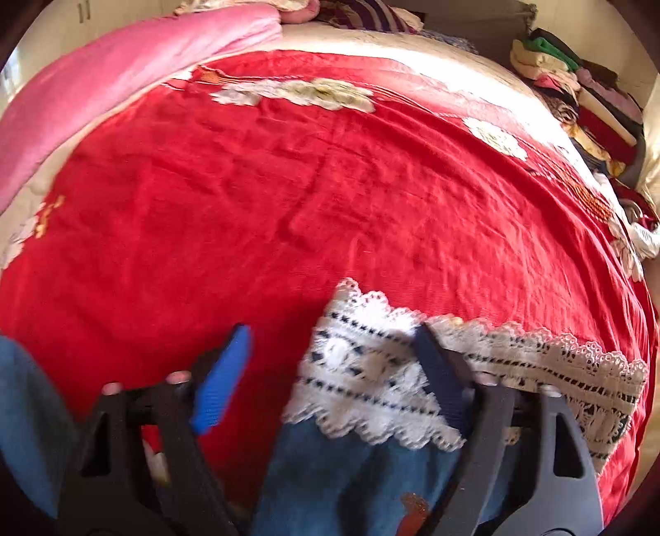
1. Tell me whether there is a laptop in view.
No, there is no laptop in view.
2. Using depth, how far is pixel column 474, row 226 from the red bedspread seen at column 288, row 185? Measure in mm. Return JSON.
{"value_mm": 136}
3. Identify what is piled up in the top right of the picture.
It is a stack of folded clothes or fabrics.
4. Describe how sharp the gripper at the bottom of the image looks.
Slightly blurry.
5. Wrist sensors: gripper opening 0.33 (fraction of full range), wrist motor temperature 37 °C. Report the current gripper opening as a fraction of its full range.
The gripper opening is 0.33 of its full range.
